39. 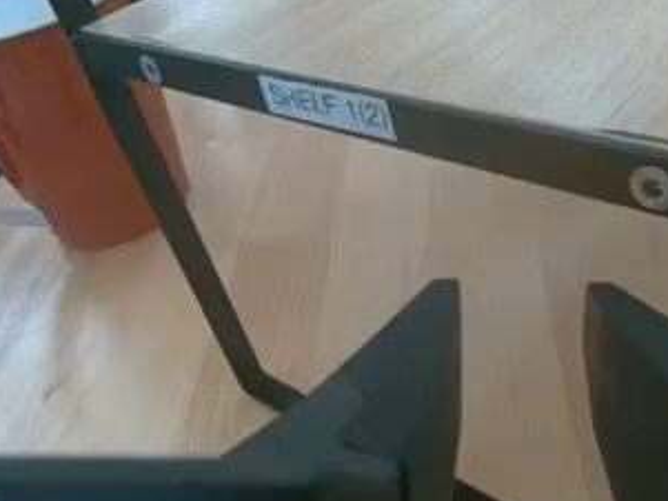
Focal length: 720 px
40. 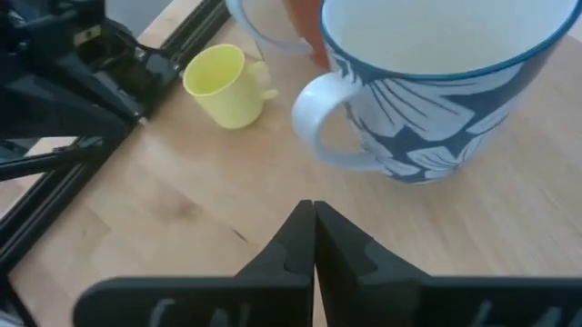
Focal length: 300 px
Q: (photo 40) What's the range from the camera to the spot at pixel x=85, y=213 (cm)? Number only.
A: 45.1
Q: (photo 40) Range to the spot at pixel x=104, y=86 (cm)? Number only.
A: 19.3
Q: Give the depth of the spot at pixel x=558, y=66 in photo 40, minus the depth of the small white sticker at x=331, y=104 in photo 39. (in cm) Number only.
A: 4.1
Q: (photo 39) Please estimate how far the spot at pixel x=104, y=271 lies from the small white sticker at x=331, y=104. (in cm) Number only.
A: 26.2
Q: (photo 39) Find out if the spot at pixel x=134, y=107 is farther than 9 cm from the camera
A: yes
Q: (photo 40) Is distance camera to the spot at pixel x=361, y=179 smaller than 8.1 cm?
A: no
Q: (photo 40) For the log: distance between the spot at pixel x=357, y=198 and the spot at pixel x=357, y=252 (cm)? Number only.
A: 12.4
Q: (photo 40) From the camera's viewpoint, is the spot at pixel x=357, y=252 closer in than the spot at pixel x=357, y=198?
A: yes
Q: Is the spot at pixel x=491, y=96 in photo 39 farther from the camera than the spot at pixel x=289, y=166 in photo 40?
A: no
